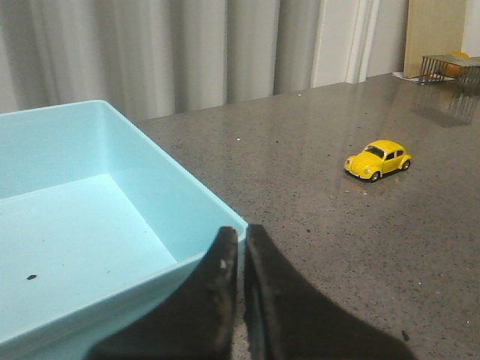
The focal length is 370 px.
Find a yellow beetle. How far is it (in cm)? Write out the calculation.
Position in the image: (382, 157)
Endpoints: (347, 171), (405, 150)
Span in pixels = √((405 - 347)² + (171 - 150)²) = 62 px
True span ≈ 8.9 cm
Depth = focal length · true span / span in pixels = 370 · 8.9 / 62 = 53.1 cm
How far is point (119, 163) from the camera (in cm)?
43.1
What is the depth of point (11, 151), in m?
0.410
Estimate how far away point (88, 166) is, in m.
0.465
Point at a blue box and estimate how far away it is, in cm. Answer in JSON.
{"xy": [107, 224], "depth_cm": 39.2}
